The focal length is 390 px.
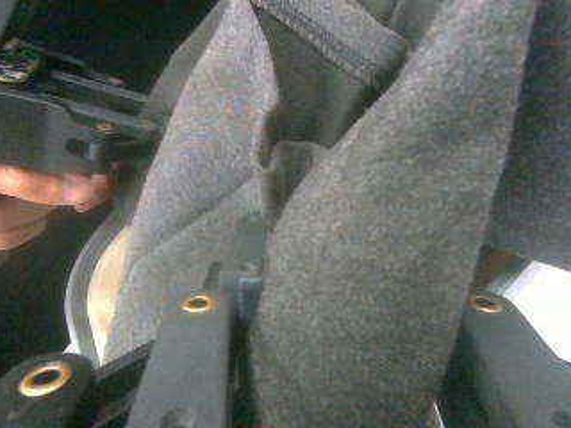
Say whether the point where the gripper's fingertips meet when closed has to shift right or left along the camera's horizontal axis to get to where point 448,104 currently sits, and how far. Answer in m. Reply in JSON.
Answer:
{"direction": "right", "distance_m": 0.019}

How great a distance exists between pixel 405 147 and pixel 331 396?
44mm

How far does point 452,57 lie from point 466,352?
0.166 feet

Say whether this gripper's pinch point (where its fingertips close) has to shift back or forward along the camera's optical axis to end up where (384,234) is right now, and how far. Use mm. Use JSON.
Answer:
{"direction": "back", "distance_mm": 46}

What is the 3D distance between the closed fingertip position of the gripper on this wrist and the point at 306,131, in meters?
0.03

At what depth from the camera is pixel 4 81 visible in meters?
0.14

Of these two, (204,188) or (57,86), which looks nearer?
(204,188)

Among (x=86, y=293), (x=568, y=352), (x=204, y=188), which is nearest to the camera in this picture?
(x=204, y=188)

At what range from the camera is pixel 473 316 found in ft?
0.24

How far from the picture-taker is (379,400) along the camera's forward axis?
6.4 cm

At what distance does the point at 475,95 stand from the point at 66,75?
18.7 cm

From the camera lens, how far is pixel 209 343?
6.3cm

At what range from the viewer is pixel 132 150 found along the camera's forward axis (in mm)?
169

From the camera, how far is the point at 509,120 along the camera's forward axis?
67mm

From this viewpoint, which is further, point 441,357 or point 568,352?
point 568,352

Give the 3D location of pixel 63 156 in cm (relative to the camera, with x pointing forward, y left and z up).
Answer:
(14.8, 8.5, 2.2)

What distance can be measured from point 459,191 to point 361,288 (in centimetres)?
2.3

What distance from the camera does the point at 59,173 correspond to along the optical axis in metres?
0.16

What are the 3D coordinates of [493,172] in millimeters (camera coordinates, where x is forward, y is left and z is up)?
(67, -36, 7)

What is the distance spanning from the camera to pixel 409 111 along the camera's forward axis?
6.6cm

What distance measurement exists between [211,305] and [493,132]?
5.9 centimetres

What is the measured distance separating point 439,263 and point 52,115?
0.14 metres

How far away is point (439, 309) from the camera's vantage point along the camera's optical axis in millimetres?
65

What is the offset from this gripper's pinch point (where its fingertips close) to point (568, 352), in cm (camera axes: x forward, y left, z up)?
(5.4, -11.3, -5.3)

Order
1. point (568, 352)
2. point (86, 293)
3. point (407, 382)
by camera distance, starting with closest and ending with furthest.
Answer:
point (407, 382), point (568, 352), point (86, 293)

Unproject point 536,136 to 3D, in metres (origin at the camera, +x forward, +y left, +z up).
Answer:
(0.086, -0.056, 0.017)

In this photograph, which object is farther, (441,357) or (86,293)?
(86,293)
